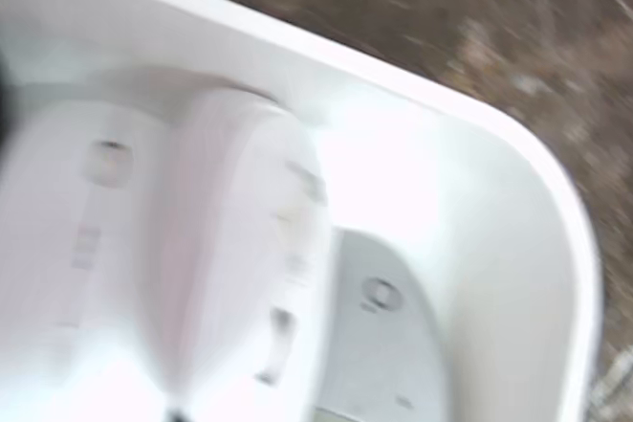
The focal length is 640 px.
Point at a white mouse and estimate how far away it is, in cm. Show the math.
Position in the image: (242, 282)
Opposite edges: (154, 267), (332, 281)
Apparent span = √((332 - 154)² + (281 - 267)²) = 179 px
Real span ≈ 4.8 cm
Depth = focal length · real span / apparent span = 640 · 4.8 / 179 = 17.2 cm
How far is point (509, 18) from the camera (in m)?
0.250
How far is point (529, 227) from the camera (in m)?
0.198
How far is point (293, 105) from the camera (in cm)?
19.9
